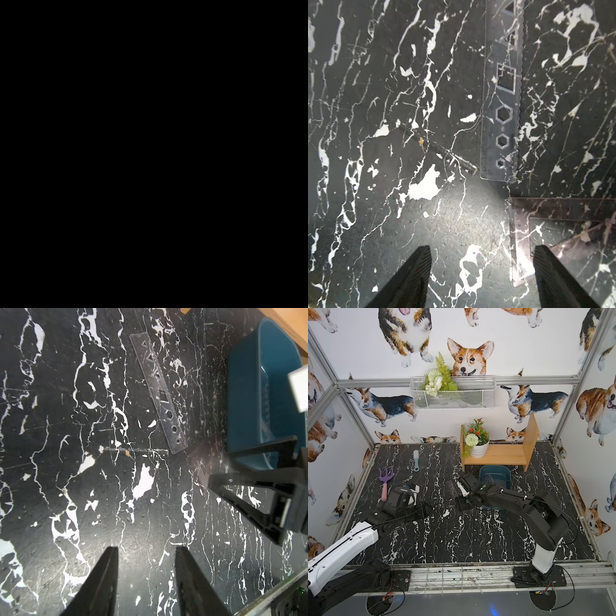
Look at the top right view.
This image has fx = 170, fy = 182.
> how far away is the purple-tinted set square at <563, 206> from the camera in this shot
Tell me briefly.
Somewhere near 12.1 cm.
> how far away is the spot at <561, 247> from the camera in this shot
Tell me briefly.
Somewhere near 12.2 cm.
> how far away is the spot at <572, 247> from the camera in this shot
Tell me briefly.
Somewhere near 11.9 cm.
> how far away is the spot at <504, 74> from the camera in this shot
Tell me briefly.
Somewhere near 13.9 cm.
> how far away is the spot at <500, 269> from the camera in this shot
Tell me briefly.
Somewhere near 14.3 cm.
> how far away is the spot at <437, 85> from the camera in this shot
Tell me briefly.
Somewhere near 16.6 cm.
